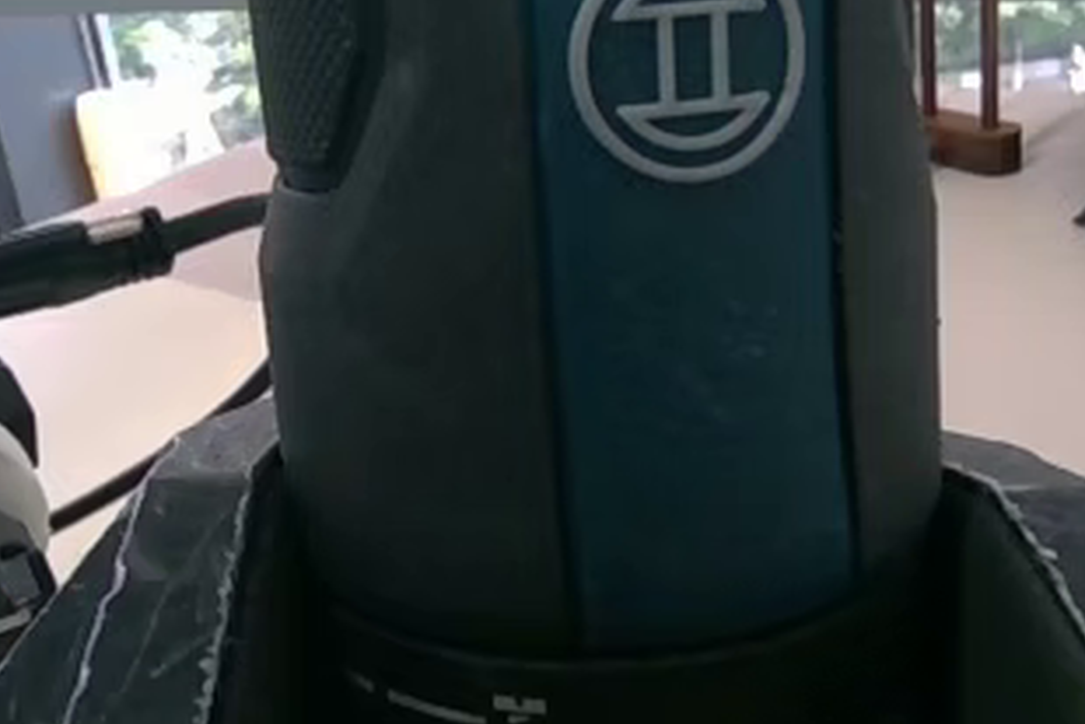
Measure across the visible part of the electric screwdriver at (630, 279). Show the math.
Actual size ≈ 3.5 cm
Edge pixels: (263, 292), (928, 269)
Size in the image = √((928 − 263)² + (292 − 269)²) = 665 px
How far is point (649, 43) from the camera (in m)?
0.063
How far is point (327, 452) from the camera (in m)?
0.072
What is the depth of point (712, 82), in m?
0.064
